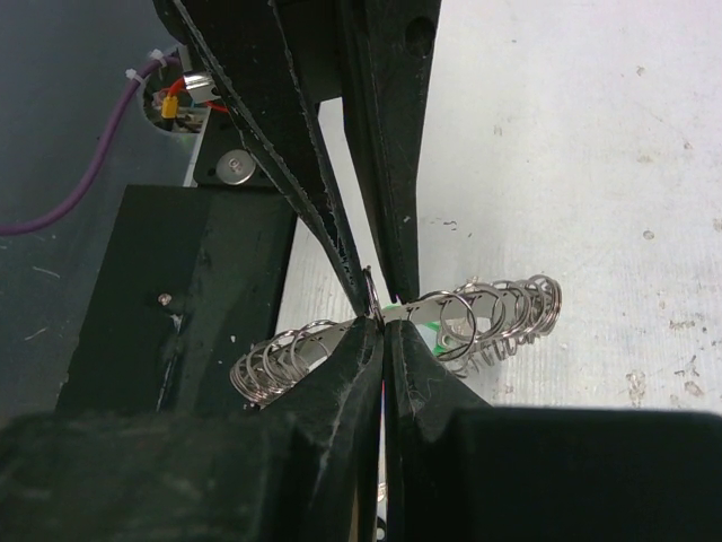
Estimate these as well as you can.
Operator: How far into the scene is the surface at (x=704, y=94), counting from the camera?
[a] 6.7 inches
[b] 13.4 inches
Robot: b
Operator: Between the surface at (x=31, y=395) and the surface at (x=671, y=113), what's the distance?
[a] 9.3 inches
[b] 19.2 inches
[c] 4.5 inches
[d] 2.2 inches
Robot: b
Operator: Estimate the true distance between the surface at (x=98, y=317) and the surface at (x=704, y=94).
[a] 18.2 inches
[b] 76.9 inches
[c] 37.4 inches
[d] 8.9 inches
Robot: a
Operator: Distance from camera to the surface at (x=98, y=317): does it exceed 6.3 inches?
[a] No
[b] Yes
Robot: b
